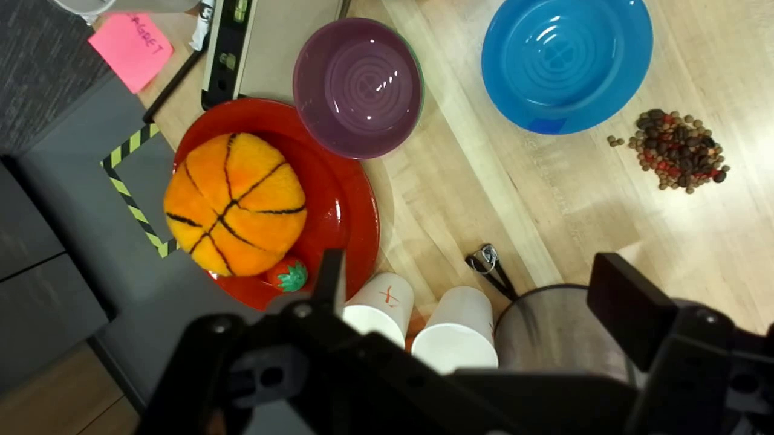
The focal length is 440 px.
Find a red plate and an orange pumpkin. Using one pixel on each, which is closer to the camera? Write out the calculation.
Red plate: pixel (347, 212), depth ≈ 48.9 cm
Orange pumpkin: pixel (236, 205), depth ≈ 41.5 cm
Depths: 41.5 < 48.9
Closer: orange pumpkin
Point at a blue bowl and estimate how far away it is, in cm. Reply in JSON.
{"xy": [559, 58], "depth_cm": 37.5}
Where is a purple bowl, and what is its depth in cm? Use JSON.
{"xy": [358, 87], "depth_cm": 43.0}
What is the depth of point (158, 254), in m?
2.075
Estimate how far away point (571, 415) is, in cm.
8.3
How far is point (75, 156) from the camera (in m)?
2.024
